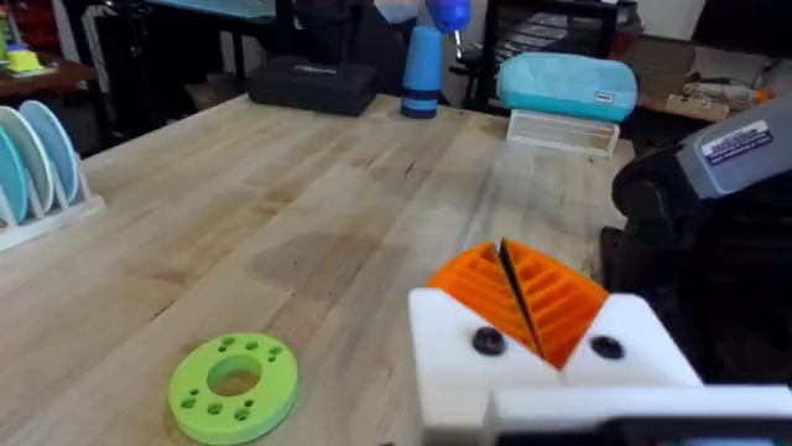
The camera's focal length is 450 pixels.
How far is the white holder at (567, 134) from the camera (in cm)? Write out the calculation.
True size ≈ 18.6 cm
Edge pixels: (509, 125), (617, 141)
Size in pixels = sqrt((617 - 509)^2 + (141 - 125)^2) = 109 px
Depth = focal length * true size / size in pixels = 450 * 18.6 / 109 = 76.8 cm
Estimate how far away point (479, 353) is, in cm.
11.3
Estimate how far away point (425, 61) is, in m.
0.86
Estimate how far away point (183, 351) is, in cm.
36.8
